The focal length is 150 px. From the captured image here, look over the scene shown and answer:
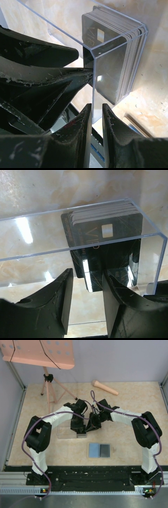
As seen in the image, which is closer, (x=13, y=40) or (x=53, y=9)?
(x=13, y=40)

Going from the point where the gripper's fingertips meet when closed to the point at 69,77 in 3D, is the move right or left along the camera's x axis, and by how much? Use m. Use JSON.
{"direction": "left", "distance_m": 0.025}

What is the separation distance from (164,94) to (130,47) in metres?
0.062

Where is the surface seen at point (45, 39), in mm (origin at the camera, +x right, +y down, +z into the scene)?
(-80, -93, 328)

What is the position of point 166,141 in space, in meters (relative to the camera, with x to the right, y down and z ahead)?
(0.018, 0.013, 0.031)

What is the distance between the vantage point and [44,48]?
0.147m

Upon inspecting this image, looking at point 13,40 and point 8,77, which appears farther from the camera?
point 13,40

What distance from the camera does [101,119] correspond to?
0.296 m

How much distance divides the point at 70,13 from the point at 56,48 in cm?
7.8

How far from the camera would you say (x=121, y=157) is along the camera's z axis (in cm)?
4.6

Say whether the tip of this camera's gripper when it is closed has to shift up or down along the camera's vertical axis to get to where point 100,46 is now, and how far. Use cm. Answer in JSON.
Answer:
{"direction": "up", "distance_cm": 4.9}

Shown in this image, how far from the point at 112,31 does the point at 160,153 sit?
107 mm

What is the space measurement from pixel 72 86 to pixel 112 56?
0.053 m

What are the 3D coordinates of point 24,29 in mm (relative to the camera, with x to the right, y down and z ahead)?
(-154, -141, 414)

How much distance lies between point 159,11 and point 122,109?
0.141m

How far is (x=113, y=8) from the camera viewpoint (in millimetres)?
143

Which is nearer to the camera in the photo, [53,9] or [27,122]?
[27,122]

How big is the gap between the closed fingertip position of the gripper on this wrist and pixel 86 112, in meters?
0.036

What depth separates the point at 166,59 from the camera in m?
0.122

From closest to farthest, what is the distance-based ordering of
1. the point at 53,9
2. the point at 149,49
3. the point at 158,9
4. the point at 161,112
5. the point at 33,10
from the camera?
the point at 158,9
the point at 149,49
the point at 161,112
the point at 53,9
the point at 33,10

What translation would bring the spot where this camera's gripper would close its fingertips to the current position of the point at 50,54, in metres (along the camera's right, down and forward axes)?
(-0.046, -0.051, 0.008)

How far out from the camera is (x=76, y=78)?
14.4cm

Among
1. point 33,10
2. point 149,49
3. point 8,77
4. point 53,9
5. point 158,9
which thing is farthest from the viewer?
point 33,10

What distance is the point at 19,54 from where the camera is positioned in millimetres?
137

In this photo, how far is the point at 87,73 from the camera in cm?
14.9

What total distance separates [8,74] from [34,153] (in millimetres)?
58

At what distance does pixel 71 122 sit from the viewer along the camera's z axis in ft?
0.311
